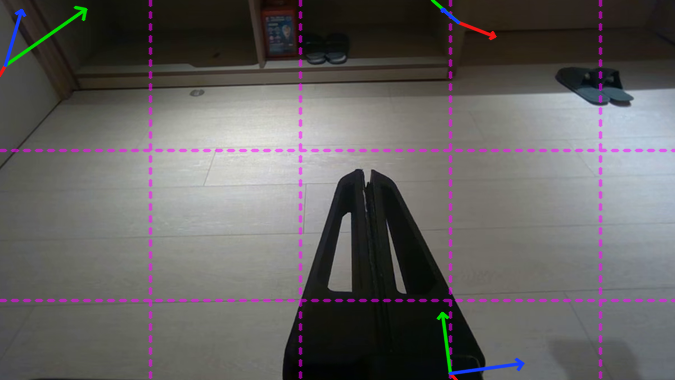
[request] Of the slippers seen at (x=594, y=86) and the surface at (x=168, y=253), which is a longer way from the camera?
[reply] slippers seen at (x=594, y=86)
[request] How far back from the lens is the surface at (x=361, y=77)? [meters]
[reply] 1.58
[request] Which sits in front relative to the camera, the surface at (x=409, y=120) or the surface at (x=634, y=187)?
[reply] surface at (x=634, y=187)
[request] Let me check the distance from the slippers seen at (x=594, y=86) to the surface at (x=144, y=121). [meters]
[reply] 1.82
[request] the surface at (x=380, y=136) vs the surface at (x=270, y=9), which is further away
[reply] surface at (x=270, y=9)
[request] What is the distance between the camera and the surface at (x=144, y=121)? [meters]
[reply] 1.39
